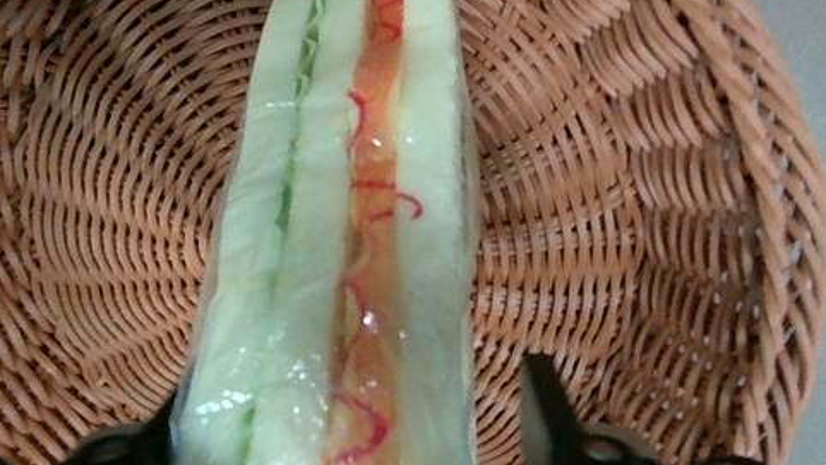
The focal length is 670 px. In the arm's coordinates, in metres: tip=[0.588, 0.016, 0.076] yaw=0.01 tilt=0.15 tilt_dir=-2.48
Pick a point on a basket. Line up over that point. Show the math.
Basket: at (682, 122)
Where the gripper would land: (380, 376)
Error right in the picture ≈ 0.076 m
Error up in the picture ≈ 0.057 m
Picture right, in the arm's axes = (cos(yaw), sin(yaw)) = (cos(0.01), sin(0.01)) = (1.000, 0.010)
Picture up, in the arm's axes = (-sin(yaw), cos(yaw)) = (-0.010, 1.000)
Move = error right × picture right + error up × picture up = 0.076 × (1.000, 0.010) + 0.057 × (-0.010, 1.000) = (0.075, 0.058) m
Target = tip + move = (0.588, 0.016) + (0.075, 0.058) = (0.663, 0.074) m
Length of the move = √(0.075² + 0.058²) = 0.095 m
Lined up to begin with (within 0.02 m)? 0.095 ≥ 0.02, so no
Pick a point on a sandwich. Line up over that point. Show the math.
Sandwich: at (336, 259)
Where the gripper would land: (380, 376)
Error right in the picture ≈ -0.002 m
Error up in the picture ≈ 0.043 m
Picture right, in the arm's axes = (cos(yaw), sin(yaw)) = (cos(0.01), sin(0.01)) = (1.000, 0.010)
Picture up, in the arm's axes = (-sin(yaw), cos(yaw)) = (-0.010, 1.000)
Move = error right × picture right + error up × picture up = -0.002 × (1.000, 0.010) + 0.043 × (-0.010, 1.000) = (-0.002, 0.043) m
Target = tip + move = (0.588, 0.016) + (-0.002, 0.043) = (0.586, 0.059) m
Length of the move = √((-0.002)² + 0.043²) = 0.043 m
Lined up to begin with (within 0.02 m)? 0.043 ≥ 0.02, so no
